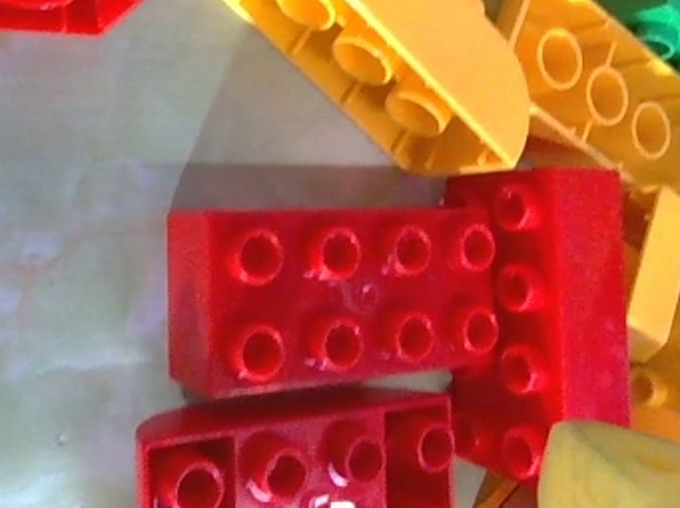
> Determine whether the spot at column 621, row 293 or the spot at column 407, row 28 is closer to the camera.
spot at column 407, row 28
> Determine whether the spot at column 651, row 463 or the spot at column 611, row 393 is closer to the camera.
spot at column 651, row 463
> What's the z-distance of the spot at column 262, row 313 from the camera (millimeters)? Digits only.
136
